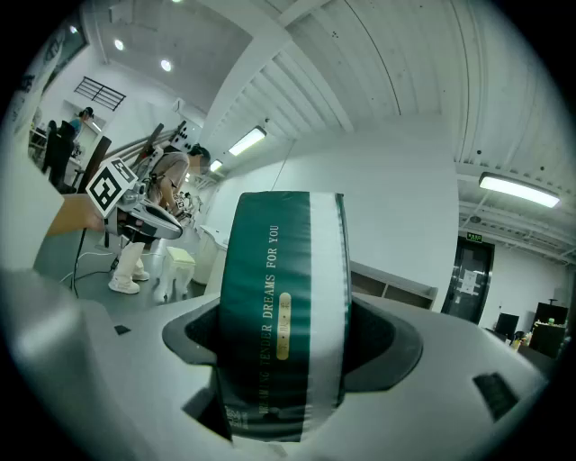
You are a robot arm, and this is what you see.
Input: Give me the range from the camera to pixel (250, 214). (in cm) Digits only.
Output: 9.6
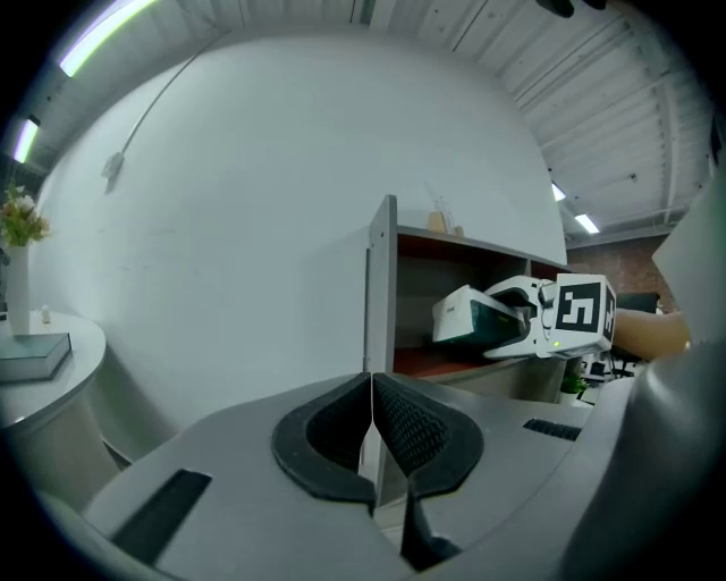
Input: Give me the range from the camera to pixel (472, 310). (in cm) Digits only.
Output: 21.5
